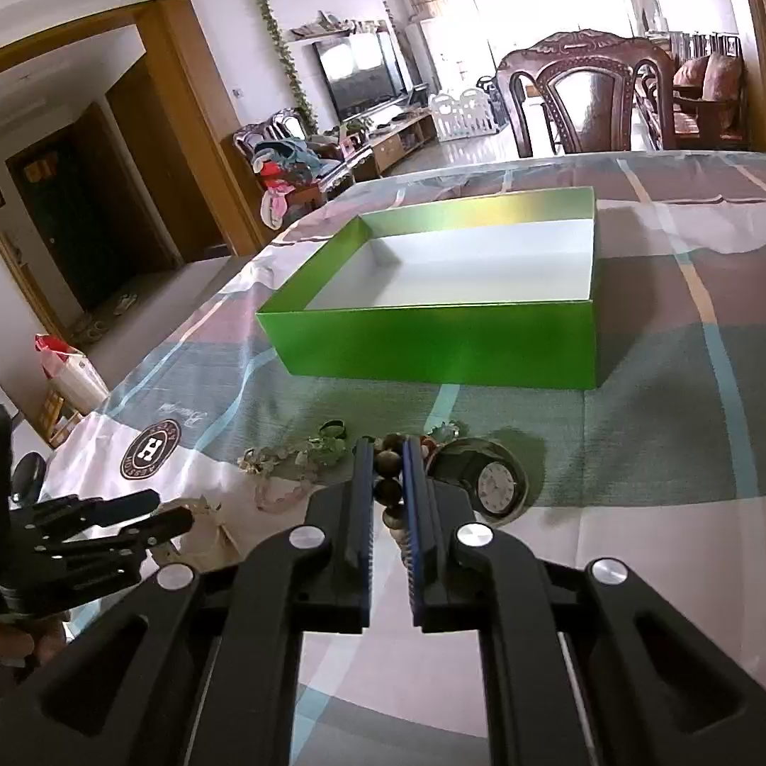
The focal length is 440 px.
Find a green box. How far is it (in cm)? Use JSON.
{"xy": [473, 291], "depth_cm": 42.1}
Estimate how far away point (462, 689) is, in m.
0.154
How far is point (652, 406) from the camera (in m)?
0.245
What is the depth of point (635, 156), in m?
0.595
